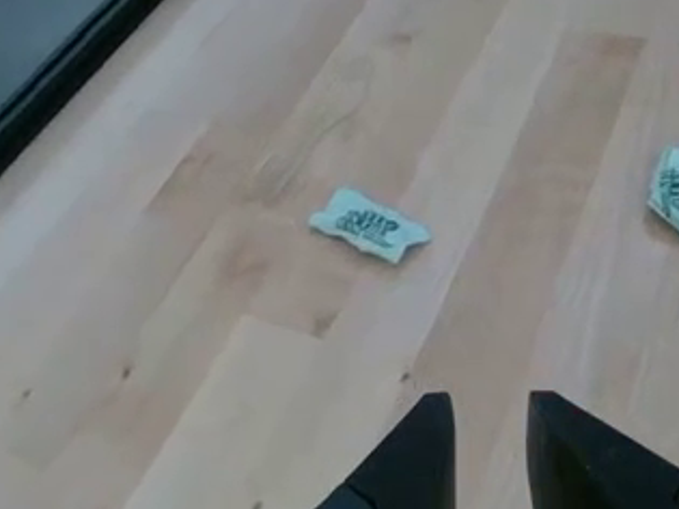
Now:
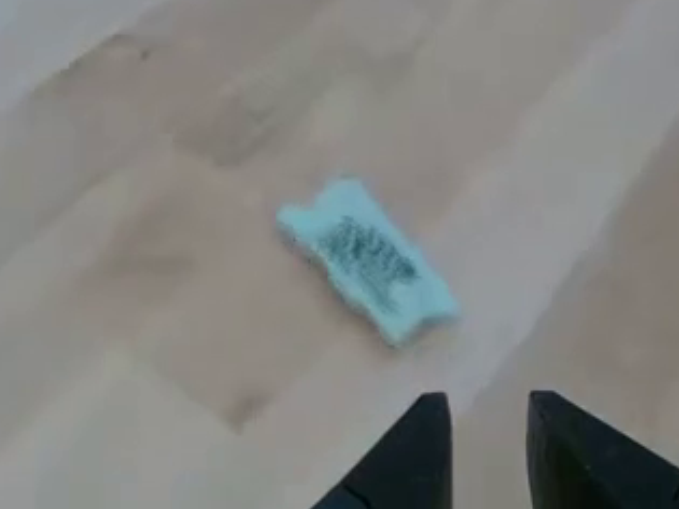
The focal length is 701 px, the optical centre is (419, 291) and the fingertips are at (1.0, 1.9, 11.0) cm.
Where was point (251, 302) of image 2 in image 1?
[308, 271]
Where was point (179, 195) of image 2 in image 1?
[250, 230]
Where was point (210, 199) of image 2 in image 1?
[268, 226]
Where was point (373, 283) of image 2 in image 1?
[374, 238]
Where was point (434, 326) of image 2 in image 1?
[415, 247]
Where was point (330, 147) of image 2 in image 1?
[327, 176]
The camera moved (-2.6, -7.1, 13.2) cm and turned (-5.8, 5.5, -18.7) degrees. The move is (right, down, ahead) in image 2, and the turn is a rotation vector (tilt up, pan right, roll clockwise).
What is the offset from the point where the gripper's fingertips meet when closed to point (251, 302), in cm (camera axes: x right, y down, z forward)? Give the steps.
Match in image 1: (308, 271)
Lens distortion: small
Corrected for the turn = (308, 271) rotated by (5.8, -5.5, 18.7) degrees = (262, 153)
Disparity in y = 153 - 302 = -149 px
Pixels from centre = 153 - 291 = -138 px
Depth = (focal length · move down - pixels from centre · move ahead) / disparity = (701 · (-7.1) - (-138) · 13.2) / (-149) = (-4977.1 - (-1821.6)) / (-149) = -3155.5 / (-149) = 21.2 cm
Right of the camera = (x - centre x) · depth / focal length = (251 - 419) · 21.2 / 701 = -5.1 cm
Down from the camera = (y - centre y) · depth / focal length = (302 - 291) · 21.2 / 701 = 0.3 cm
Offset = (right, down, depth) - fingertips = (-5.1, 0.3, 21.2) - (1.0, 1.9, 11.0) = (-6.1, -1.6, 10.2) cm
If I closed now, would that point be between the fingertips? no
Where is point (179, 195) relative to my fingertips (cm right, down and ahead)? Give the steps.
Match in image 1: (250, 230)
Lens distortion: small
Corrected for the turn = (250, 230) rotated by (5.8, -5.5, 18.7) degrees = (216, 91)
Disparity in y = 91 - 195 = -104 px
Pixels from centre = 91 - 291 = -200 px
Depth = (focal length · move down - pixels from centre · move ahead) / disparity = (701 · (-7.1) - (-200) · 13.2) / (-104) = (-4977.1 - (-2640)) / (-104) = -2337.1 / (-104) = 22.5 cm
Right of the camera = (x - centre x) · depth / focal length = (179 - 419) · 22.5 / 701 = -7.7 cm
Down from the camera = (y - centre y) · depth / focal length = (195 - 291) · 22.5 / 701 = -3.1 cm
Offset = (right, down, depth) - fingertips = (-7.7, -3.1, 22.5) - (1.0, 1.9, 11.0) = (-8.7, -5.0, 11.5) cm
If I closed now, would that point be between the fingertips? no
